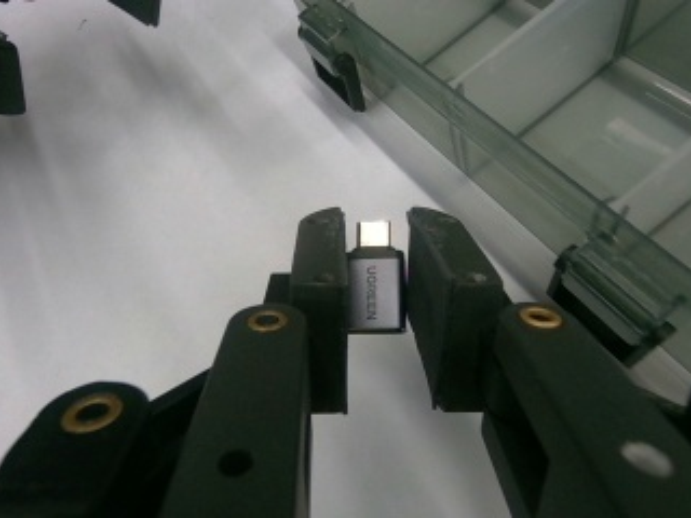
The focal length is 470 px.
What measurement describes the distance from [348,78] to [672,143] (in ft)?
0.326

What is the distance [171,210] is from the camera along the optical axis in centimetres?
18.5

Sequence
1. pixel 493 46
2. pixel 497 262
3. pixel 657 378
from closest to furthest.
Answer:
pixel 657 378 → pixel 497 262 → pixel 493 46

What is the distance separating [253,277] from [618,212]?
0.110 m

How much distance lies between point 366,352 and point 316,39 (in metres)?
0.101

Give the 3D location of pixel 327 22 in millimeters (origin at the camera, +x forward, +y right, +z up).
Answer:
(146, -6, 74)

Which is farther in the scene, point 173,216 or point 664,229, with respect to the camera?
point 173,216

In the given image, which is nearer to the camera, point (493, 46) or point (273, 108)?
point (493, 46)

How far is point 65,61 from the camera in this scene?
0.823ft

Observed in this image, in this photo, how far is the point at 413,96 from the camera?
5.38 inches

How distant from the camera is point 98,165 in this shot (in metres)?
0.209

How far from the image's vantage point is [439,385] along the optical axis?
3.29 inches

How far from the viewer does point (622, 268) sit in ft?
0.305

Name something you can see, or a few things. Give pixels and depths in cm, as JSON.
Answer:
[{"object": "small silver metal adapter", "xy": [376, 285], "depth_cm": 9.4}]

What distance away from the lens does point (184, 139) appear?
19.8 cm

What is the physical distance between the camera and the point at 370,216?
156mm

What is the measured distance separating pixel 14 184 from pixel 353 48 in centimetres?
18.1

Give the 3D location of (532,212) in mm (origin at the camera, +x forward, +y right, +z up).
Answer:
(122, 48, 12)
